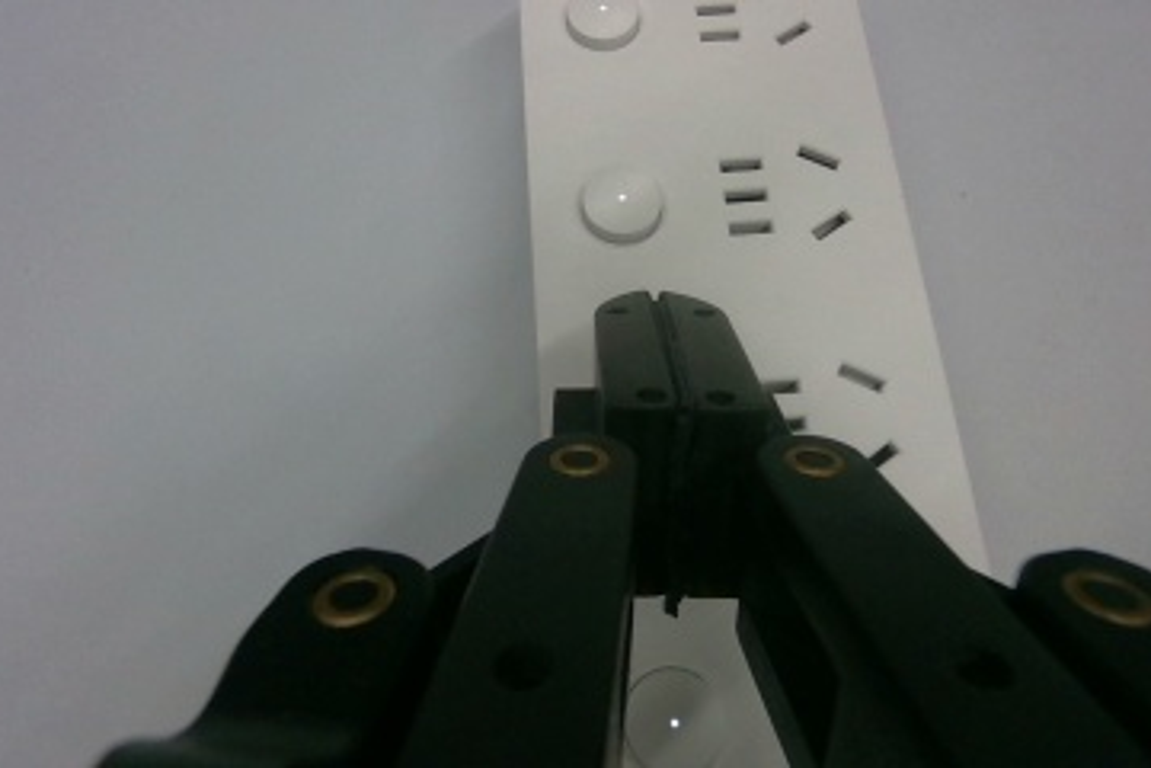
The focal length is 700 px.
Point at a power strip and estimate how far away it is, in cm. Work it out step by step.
Position in the image: (714, 184)
Edge pixels: (538, 296), (918, 275)
Span in the image = √((918 - 538)² + (296 - 275)²) = 381 px
Actual span ≈ 6.6 cm
Depth = focal length × actual span / span in the image = 700 × 6.6 / 381 = 12.1 cm
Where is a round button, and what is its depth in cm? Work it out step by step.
Position in the image: (621, 196)
Edge pixels: (583, 206), (663, 206)
Span in the image = 663 - 583 = 80 px
Actual span ≈ 1.4 cm
Depth = focal length × actual span / span in the image = 700 × 1.4 / 80 = 12.2 cm
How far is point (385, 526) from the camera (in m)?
0.139
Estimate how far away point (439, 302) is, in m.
0.153
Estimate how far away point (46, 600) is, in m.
0.135
